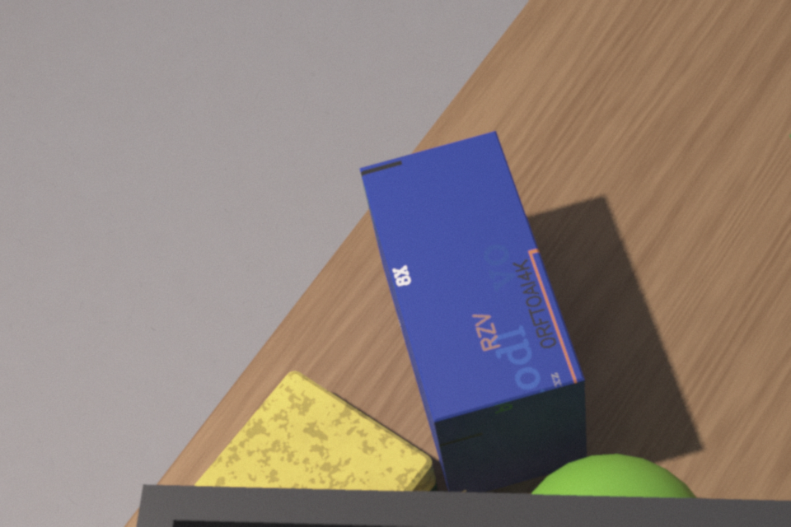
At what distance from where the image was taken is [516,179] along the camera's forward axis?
2.410 ft

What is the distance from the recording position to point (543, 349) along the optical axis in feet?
1.968

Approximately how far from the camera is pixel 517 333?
0.605 meters

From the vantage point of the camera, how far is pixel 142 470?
166.1 cm

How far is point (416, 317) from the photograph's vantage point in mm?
613

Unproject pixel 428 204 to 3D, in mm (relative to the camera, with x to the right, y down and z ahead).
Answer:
(13, -24, 639)

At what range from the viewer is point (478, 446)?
61.8 cm

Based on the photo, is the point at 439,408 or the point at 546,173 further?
the point at 546,173

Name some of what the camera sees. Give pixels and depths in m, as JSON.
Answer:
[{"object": "box", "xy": [477, 314], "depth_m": 0.611}]

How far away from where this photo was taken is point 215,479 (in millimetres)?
643

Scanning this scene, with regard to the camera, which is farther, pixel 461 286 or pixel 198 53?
pixel 198 53

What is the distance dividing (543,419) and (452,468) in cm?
4.3

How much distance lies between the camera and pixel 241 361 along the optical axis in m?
1.714

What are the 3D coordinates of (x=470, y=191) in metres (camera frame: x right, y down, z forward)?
(0.030, -0.029, 0.640)

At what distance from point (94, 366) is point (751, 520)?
4.555ft

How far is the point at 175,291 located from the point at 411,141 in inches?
12.65

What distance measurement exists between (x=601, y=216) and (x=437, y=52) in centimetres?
120.3

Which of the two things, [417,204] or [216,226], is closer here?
[417,204]
